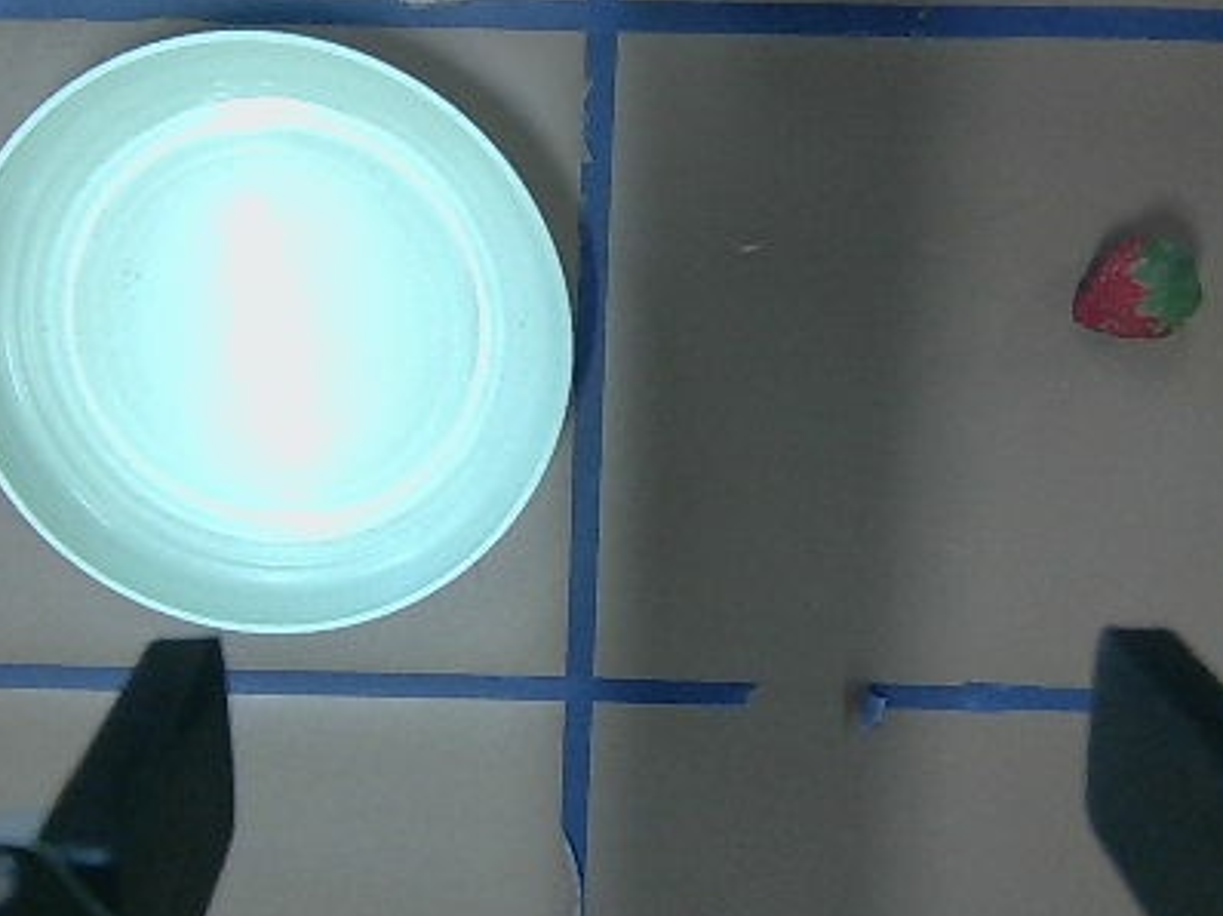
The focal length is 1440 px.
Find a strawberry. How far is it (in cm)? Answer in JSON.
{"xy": [1138, 293], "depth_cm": 43.9}
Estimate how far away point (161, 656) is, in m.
0.137
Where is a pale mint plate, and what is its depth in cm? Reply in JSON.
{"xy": [259, 299], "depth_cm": 46.7}
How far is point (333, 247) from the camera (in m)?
0.461
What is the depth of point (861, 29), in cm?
44.7
